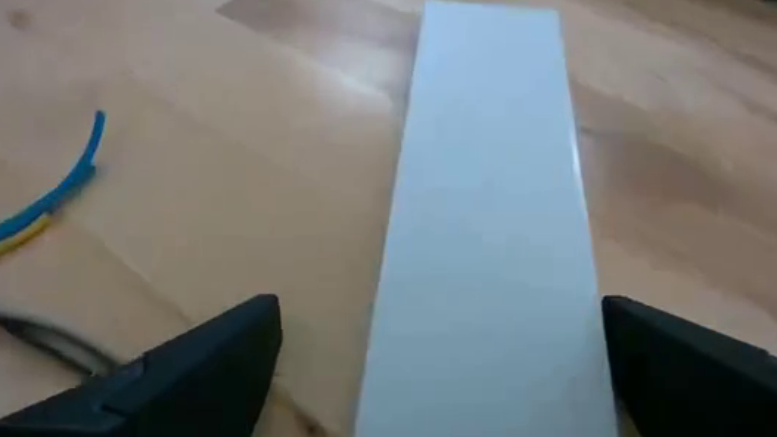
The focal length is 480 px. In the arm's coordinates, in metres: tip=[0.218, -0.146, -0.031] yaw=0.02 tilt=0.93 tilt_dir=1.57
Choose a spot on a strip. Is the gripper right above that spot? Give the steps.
Strip: pixel (488, 256)
Where the gripper would land: (458, 322)
Gap right in the picture ≈ 0.005 m
Gap up in the picture ≈ 0.011 m
Picture right, in the arm's axes = (cos(yaw), sin(yaw)) = (cos(0.02), sin(0.02)) = (1.000, 0.020)
Picture up, in the arm's axes = (-sin(yaw), cos(yaw)) = (-0.020, 1.000)
Move = gap right × picture right + gap up × picture up = 0.005 × (1.000, 0.020) + 0.011 × (-0.020, 1.000) = (0.005, 0.011) m
New position = tip + move = (0.218, -0.146) + (0.005, 0.011) = (0.223, -0.135) m
Length of the move = √(0.005² + 0.011²) = 0.012 m
Lined up (within 0.02 m)? 0.012 < 0.02, so yes
